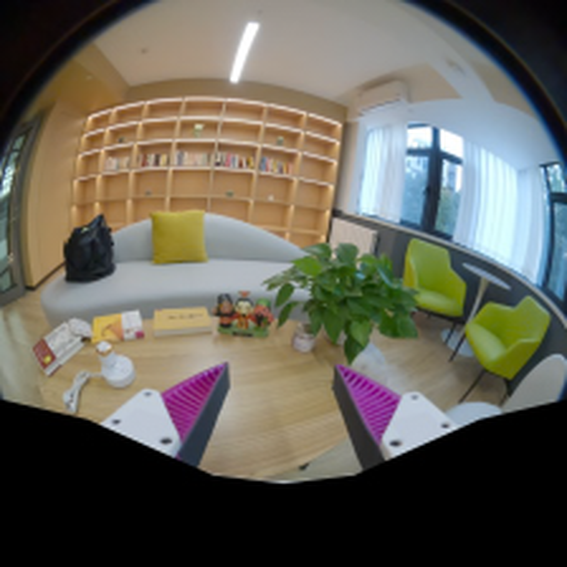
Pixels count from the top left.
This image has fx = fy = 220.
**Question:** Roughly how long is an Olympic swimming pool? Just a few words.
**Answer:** 50 metres

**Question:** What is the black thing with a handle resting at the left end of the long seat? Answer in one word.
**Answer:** Bag

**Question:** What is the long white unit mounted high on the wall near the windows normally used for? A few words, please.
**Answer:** Cooling or heating the room

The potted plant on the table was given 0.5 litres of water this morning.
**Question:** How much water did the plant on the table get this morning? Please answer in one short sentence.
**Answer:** It got 0.5 litres of water this morning.

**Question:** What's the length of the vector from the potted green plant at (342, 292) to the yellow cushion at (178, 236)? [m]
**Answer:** My estimate is 1.20 m.

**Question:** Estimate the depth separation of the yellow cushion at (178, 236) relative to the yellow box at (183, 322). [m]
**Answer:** The yellow cushion at (178, 236) sits 0.67 m further back.

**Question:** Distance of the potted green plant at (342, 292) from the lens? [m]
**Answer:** About 0.59 m.

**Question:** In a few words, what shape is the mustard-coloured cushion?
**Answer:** Roughly square

